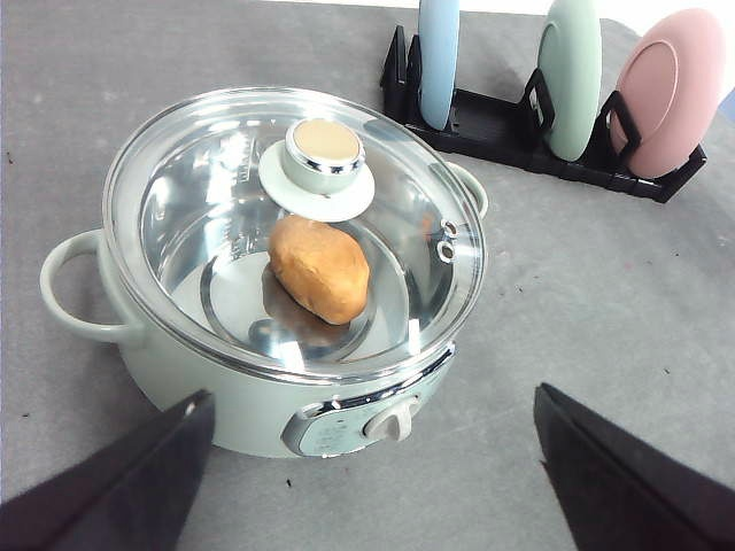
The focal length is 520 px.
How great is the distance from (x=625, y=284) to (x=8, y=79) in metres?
0.69

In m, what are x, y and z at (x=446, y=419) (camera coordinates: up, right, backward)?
(-0.120, 0.053, -0.432)

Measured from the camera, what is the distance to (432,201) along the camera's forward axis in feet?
1.31

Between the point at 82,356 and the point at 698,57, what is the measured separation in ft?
2.12

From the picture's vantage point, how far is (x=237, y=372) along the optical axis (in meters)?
0.26

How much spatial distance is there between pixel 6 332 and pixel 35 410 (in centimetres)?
6.8

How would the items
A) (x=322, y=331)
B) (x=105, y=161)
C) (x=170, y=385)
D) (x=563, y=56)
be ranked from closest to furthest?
(x=170, y=385) < (x=322, y=331) < (x=105, y=161) < (x=563, y=56)

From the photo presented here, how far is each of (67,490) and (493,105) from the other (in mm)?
730

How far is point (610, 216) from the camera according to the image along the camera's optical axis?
26.14 inches

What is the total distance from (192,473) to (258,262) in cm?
32.3

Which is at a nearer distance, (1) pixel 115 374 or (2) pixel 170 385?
(2) pixel 170 385

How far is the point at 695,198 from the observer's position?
29.30 inches

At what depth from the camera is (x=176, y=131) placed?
0.35 metres

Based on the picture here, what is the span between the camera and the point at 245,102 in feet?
1.24

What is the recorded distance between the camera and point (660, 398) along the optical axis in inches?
19.93

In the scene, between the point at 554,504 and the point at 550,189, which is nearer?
the point at 554,504

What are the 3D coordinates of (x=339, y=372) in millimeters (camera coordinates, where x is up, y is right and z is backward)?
(-51, -23, -274)

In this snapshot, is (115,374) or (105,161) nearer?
(115,374)

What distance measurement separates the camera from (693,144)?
1.936 ft

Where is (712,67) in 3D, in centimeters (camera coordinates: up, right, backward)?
(21.5, 34.1, -54.0)

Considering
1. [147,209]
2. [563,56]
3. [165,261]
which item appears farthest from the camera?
[563,56]

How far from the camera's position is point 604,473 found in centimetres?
9.4

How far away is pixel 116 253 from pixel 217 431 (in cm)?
12.3
